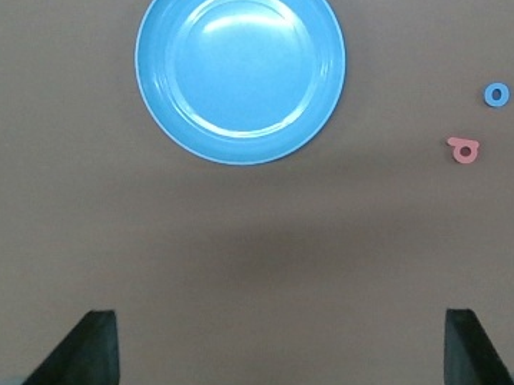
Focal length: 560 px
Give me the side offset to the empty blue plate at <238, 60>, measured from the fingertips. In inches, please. It's 2.7 inches left.
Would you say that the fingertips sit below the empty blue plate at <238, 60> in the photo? Yes.
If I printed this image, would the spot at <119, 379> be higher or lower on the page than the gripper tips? In the image, the spot at <119, 379> appears lower than the gripper tips.
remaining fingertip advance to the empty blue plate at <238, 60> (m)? About 0.385 meters, forward only.
